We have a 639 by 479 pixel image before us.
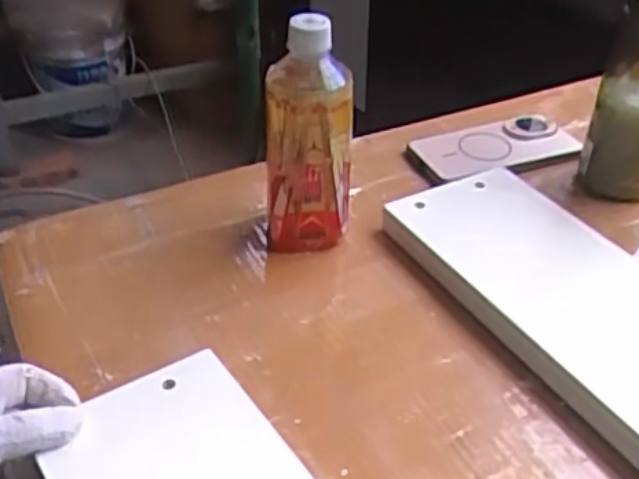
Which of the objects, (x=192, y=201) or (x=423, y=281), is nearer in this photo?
(x=423, y=281)

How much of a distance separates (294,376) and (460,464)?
12.8cm

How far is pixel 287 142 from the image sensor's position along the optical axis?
575 millimetres

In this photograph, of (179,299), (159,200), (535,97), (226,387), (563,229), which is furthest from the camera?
(535,97)

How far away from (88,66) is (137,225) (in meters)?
1.84

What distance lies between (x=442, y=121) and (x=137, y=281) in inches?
15.72

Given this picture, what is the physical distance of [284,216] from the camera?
0.63 meters

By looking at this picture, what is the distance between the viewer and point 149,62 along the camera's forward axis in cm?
236.8

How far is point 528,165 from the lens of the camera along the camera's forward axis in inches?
29.60

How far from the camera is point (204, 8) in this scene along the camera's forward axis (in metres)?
1.84

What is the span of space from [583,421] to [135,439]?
0.29 meters

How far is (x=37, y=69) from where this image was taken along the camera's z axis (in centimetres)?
238.2

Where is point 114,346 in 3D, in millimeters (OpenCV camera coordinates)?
(-148, 77, 554)

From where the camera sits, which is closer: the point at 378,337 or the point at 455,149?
the point at 378,337

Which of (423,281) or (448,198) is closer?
(423,281)

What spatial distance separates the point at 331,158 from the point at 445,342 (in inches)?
6.49

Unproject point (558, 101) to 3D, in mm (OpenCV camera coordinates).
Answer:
(274, -159, 895)

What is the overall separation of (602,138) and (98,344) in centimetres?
47.1

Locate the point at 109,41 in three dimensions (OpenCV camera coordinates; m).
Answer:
(-0.630, -0.592, 2.306)

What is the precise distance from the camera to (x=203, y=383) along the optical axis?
0.51 metres

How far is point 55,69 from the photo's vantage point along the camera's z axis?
233.6 centimetres

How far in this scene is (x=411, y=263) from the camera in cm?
63.1

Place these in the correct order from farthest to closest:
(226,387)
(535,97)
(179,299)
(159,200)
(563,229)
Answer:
(535,97)
(159,200)
(563,229)
(179,299)
(226,387)
